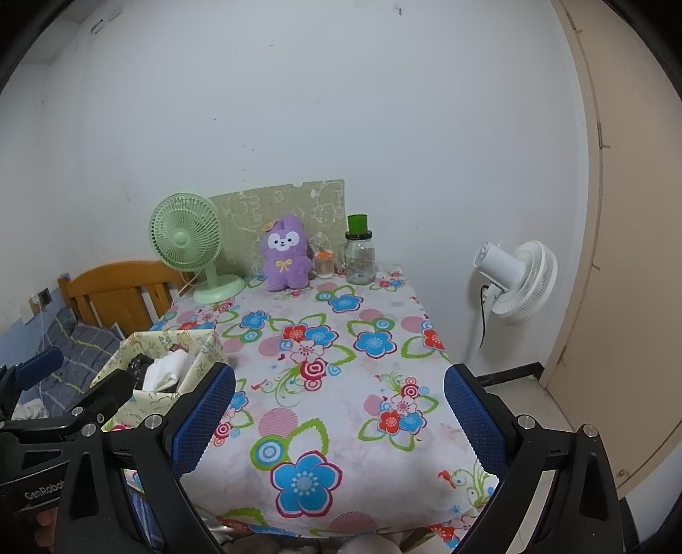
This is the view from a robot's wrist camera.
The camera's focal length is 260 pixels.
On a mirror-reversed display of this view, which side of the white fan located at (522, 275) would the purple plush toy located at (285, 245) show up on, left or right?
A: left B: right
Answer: B
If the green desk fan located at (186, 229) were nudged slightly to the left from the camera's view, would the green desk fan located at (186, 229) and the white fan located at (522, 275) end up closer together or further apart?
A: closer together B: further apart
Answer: B
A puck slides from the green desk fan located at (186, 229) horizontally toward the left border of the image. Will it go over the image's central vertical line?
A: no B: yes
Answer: A
